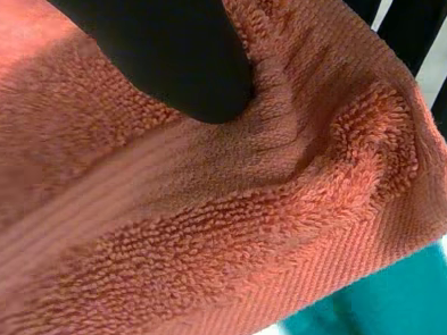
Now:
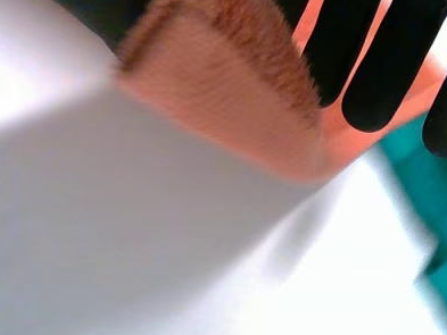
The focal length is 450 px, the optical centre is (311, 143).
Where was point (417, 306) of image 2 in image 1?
out of view
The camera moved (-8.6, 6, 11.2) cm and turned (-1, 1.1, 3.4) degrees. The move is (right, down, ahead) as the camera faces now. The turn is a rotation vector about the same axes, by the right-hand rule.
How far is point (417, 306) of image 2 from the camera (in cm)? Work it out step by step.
Same point in image 1: out of view, so can't triangulate
Estimated depth ≈ 24.3 cm
